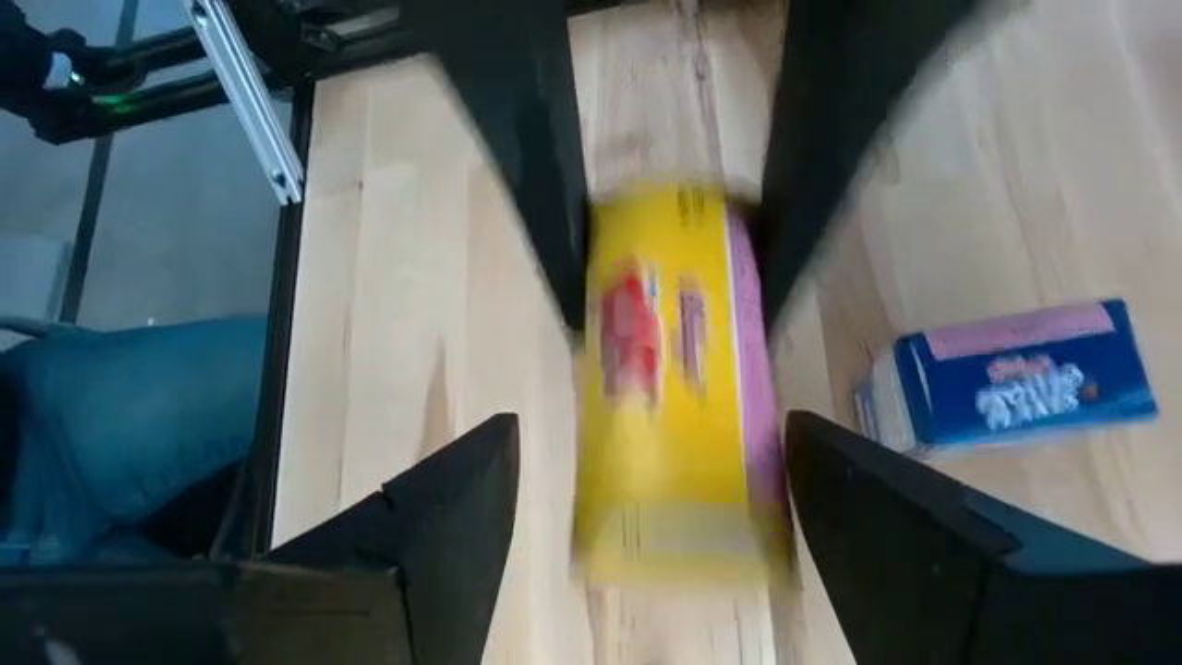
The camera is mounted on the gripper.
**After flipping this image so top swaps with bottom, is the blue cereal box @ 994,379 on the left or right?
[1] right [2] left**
[1]

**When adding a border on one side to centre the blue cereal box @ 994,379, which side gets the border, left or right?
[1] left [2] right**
[2]

